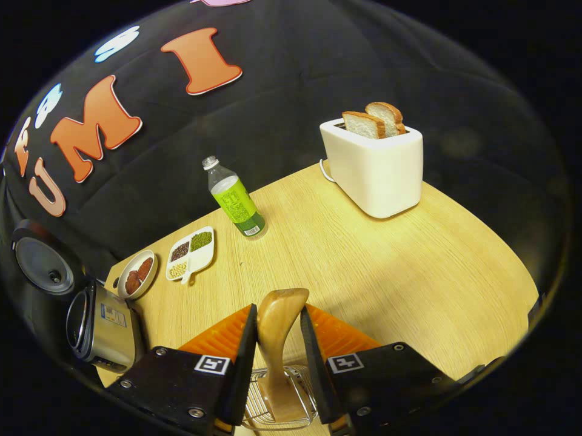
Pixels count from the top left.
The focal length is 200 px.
(1) Tell which is farther away: the wooden spoon at (x=277, y=321) or the table at (x=402, y=272). Tell me briefly.
Solution: The table is the farther one.
(2) Find which of the green bottle at (x=238, y=206) and the spot at pixel (x=179, y=134) lies farther from the camera. Tell me briefly.
Solution: The spot at pixel (x=179, y=134) is farther.
(3) Find the distance between the white toaster at (x=377, y=166) and the camera. Give it in cm. Round it. Tell me briefly.
Solution: I'd say 24 cm.
(4) From where the camera stands, is the small plate at (x=137, y=275) or the spot at pixel (x=142, y=100) closer? Tell me briefly.
Solution: The spot at pixel (x=142, y=100) is closer to the camera.
(5) Depth estimate for the spot at pixel (x=331, y=213), please. Give it in cm. Round it. Tell me briefly.
Solution: Close to 39 cm.
(6) Need depth of the spot at pixel (x=336, y=133) from the camera. Give it in cm. Round it. Tell me briefly.
Solution: It's roughly 29 cm from the lens.
